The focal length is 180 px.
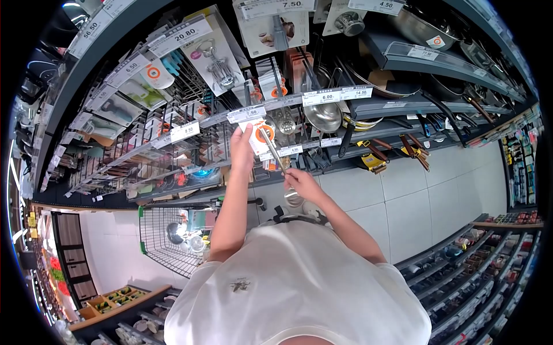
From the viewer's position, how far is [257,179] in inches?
58.57

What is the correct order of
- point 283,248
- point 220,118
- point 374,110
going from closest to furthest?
point 283,248
point 220,118
point 374,110

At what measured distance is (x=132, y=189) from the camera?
136.6 centimetres

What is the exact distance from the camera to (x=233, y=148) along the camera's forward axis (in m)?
0.47

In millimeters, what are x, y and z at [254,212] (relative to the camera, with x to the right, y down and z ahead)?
(-215, 340, 1594)

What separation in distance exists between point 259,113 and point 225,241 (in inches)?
13.39

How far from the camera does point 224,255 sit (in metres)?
0.39

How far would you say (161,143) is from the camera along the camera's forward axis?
46.0 centimetres

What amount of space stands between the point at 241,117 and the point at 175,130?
0.19 metres

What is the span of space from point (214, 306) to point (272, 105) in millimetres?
442

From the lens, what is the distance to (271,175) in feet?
4.83

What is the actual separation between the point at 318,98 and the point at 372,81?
262 millimetres

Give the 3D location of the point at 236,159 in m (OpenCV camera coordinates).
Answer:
(-0.110, -0.042, 0.465)

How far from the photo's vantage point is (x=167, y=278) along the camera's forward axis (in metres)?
1.72

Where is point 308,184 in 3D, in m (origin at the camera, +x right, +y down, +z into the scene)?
(0.084, 0.025, 0.493)

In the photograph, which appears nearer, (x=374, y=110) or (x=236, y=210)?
(x=236, y=210)

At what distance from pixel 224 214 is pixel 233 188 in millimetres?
74

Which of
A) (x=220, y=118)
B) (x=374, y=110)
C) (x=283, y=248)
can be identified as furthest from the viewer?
(x=374, y=110)

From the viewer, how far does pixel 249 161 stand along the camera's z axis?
1.604 ft

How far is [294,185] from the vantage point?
529 millimetres

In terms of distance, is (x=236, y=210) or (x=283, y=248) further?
(x=236, y=210)

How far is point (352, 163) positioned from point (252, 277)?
1.32 meters
